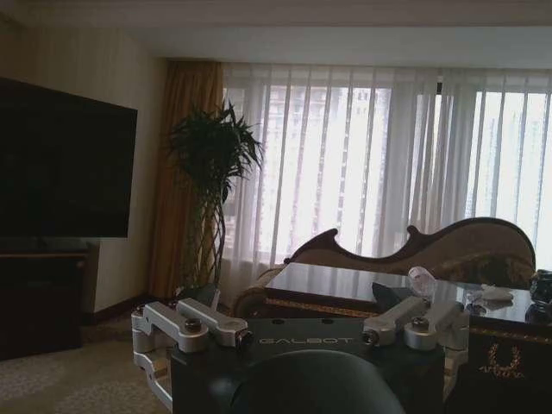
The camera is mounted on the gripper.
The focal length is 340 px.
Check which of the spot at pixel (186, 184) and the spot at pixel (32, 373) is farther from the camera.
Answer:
spot at pixel (186, 184)
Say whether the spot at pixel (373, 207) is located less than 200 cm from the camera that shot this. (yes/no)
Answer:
no
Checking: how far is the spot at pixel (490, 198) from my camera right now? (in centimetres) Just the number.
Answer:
280
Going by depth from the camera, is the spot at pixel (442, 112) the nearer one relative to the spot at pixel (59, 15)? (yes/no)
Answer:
no
